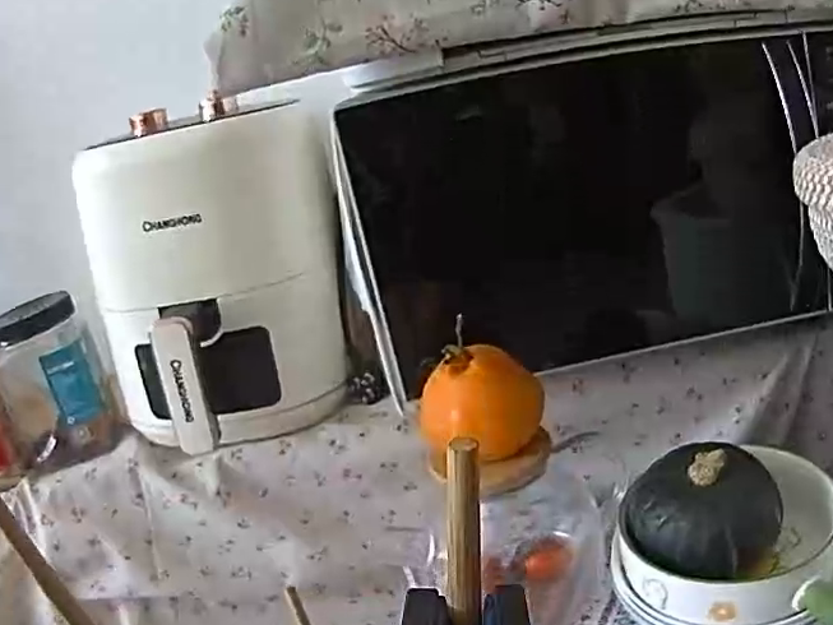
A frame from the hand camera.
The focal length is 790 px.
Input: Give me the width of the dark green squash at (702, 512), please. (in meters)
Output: I'd say 0.103 meters.
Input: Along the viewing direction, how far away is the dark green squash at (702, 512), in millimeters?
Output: Approximately 461 millimeters.
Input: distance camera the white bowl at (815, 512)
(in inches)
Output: 18.7 inches, roughly.
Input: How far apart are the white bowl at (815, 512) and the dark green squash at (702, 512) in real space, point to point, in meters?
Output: The distance is about 0.086 meters.
